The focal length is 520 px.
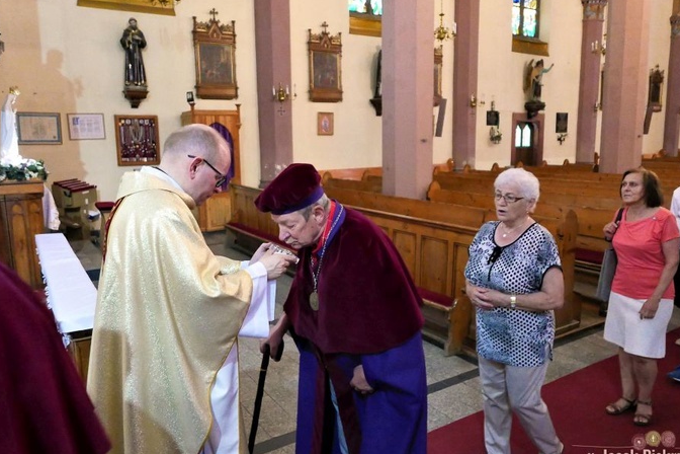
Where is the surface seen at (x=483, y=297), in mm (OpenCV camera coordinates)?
(724, 355, 2630)

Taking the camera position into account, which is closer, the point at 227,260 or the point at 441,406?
the point at 227,260

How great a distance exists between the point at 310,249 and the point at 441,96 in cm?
1303

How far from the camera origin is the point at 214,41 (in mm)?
11264

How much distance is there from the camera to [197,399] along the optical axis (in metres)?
2.07

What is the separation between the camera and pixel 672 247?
315cm

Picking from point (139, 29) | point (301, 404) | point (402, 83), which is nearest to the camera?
point (301, 404)

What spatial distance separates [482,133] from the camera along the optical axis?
16038 millimetres

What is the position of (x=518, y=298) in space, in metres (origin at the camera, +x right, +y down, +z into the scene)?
(0.88, 0.35, 2.55)

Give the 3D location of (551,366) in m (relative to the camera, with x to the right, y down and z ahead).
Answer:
(1.84, 1.21, 4.52)

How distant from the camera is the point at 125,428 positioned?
2105mm

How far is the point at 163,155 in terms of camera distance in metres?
2.28

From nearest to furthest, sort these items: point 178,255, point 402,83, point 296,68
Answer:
point 178,255 < point 402,83 < point 296,68

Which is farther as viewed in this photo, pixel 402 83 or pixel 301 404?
pixel 402 83

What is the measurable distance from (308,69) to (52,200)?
7.01 m

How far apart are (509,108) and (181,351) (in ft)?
53.6

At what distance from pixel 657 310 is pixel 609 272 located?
0.49 metres

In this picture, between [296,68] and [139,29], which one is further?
[296,68]

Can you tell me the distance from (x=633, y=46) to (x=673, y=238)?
628 centimetres

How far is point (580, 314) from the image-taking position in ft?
18.0

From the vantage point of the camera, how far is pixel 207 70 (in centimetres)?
1129

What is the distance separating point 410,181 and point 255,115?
20.5 ft

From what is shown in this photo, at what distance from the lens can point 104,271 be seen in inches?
82.4
